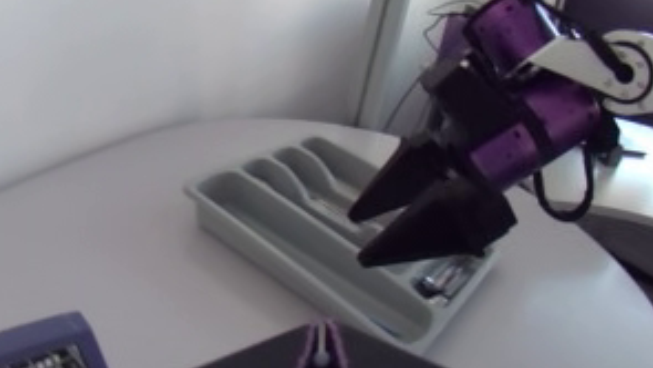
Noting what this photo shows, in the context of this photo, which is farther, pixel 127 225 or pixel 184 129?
pixel 184 129

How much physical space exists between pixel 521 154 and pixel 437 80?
0.251 ft

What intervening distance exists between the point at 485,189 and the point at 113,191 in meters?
0.55

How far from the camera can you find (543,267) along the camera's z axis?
2.386ft

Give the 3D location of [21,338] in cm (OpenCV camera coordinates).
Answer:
(-15.3, 7.5, 20.9)

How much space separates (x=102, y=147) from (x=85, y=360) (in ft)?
2.03

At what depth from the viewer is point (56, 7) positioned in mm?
610

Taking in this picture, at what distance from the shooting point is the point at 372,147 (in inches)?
38.04

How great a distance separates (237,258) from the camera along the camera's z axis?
0.62 meters

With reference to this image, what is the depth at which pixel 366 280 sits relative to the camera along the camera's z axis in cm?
59.5

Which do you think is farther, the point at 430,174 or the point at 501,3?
the point at 430,174

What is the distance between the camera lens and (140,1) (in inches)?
28.72

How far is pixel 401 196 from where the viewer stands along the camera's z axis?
385 millimetres

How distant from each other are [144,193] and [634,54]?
633 mm

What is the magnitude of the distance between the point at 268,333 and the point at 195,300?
0.09 metres

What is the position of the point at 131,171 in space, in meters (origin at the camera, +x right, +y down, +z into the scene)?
(-0.302, -0.021, 0.739)

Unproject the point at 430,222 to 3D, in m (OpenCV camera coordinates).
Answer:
(0.069, 0.025, 0.326)

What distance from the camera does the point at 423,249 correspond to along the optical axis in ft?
1.08

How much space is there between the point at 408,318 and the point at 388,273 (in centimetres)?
5.8

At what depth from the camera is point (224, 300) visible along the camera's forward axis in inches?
21.73

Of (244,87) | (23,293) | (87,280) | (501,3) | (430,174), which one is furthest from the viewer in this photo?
(244,87)

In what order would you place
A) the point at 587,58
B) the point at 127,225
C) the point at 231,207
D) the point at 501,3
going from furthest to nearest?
the point at 231,207 > the point at 127,225 > the point at 501,3 > the point at 587,58

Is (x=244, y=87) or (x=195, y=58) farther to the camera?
(x=244, y=87)
